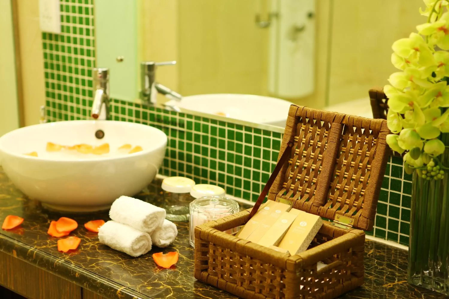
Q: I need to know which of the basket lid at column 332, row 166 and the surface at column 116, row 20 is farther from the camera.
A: surface at column 116, row 20
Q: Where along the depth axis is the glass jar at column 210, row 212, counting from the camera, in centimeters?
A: 186
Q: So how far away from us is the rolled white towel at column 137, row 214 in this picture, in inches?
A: 71
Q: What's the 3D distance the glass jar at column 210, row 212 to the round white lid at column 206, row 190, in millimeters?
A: 168
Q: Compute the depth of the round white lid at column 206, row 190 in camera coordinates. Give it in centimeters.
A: 202
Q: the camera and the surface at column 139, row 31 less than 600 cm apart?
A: Yep
